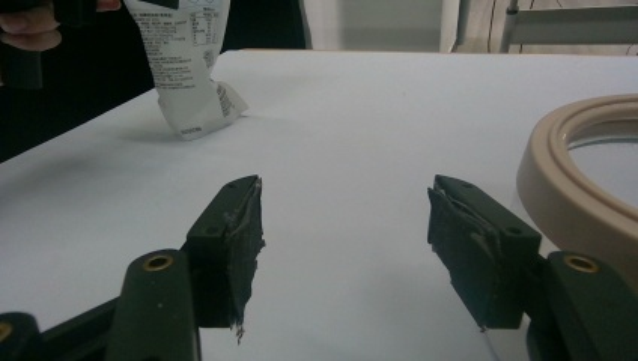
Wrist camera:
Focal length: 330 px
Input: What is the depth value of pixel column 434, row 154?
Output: Estimated at 0.257 m.
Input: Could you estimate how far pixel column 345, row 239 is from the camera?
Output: The depth is 0.201 m.
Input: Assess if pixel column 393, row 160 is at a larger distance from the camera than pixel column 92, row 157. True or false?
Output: False
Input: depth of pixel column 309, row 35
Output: The depth is 1.715 m.
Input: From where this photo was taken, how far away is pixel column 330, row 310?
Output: Pixel column 330, row 310 sits about 0.166 m away.
